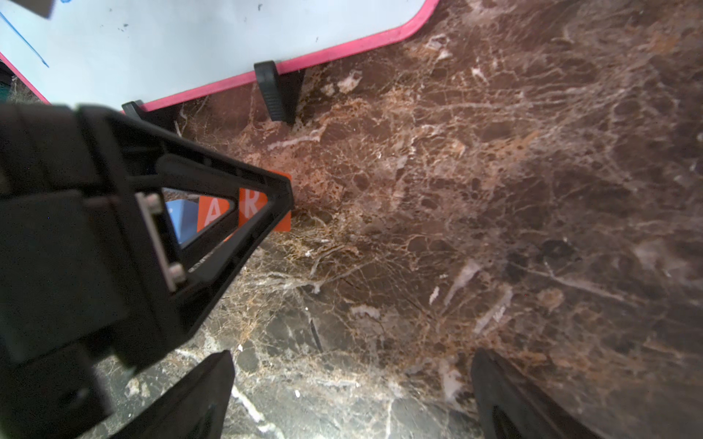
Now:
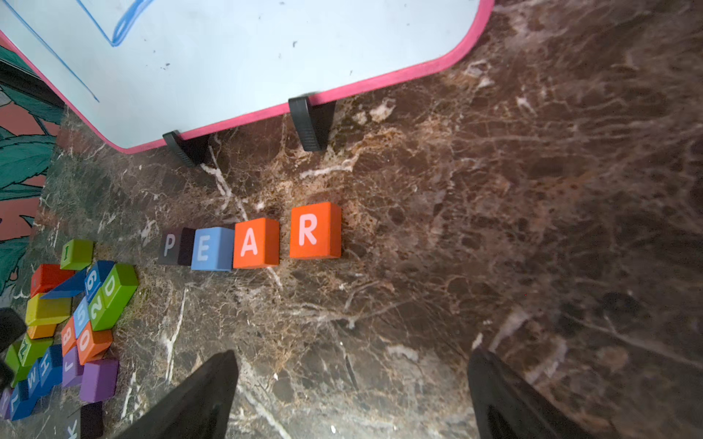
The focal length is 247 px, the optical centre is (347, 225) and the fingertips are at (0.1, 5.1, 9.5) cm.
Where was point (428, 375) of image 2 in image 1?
[388, 331]
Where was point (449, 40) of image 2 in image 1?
[408, 8]
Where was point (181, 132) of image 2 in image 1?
[143, 103]
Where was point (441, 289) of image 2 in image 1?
[401, 249]
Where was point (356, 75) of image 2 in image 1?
[321, 42]
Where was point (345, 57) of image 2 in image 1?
[309, 21]
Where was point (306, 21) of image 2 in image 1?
out of view
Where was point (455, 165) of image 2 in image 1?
[416, 131]
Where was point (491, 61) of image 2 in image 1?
[450, 35]
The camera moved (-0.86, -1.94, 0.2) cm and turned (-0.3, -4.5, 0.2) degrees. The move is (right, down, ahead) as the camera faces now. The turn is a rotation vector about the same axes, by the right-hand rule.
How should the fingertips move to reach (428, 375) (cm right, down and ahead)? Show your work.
Same point in image 1: (388, 331)
Lens distortion: small
Corrected for the turn = (388, 331) rotated by (0.3, 4.5, -0.2) degrees = (408, 331)
Shift in y = 331 - 375 = -44 px
Pixels from centre = 331 - 225 = 106 px
Depth = (focal length * move down - pixels from centre * move ahead) / shift = (247 * (-1.94) - 106 * 0.2) / (-44) = (-479.18 - 21.2) / (-44) = -500.38 / (-44) = 11.4 cm
Right of the camera: about 3.7 cm
Down from the camera: about 6.5 cm
From the fingertips = (right, down, depth) - fingertips = (3.7, 6.5, 11.4) - (0.1, 5.1, 9.5) = (3.6, 1.4, 1.9) cm
Would the fingertips close on that exact spot? no
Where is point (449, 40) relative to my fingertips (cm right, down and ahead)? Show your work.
Same point in image 1: (408, 8)
Lens distortion: small
Corrected for the turn = (408, 8) rotated by (0.3, 4.5, -0.2) degrees = (429, 0)
Shift in y = 0 - 40 = -40 px
Pixels from centre = 0 - 225 = -225 px
Depth = (focal length * move down - pixels from centre * move ahead) / shift = (247 * (-1.94) - (-225) * 0.2) / (-40) = (-479.18 - (-45)) / (-40) = -434.18 / (-40) = 10.9 cm
Right of the camera: about 4.4 cm
Down from the camera: about -7.7 cm
From the fingertips = (right, down, depth) - fingertips = (4.4, -7.7, 10.9) - (0.1, 5.1, 9.5) = (4.3, -12.8, 1.4) cm
Would the fingertips close on that exact spot? no
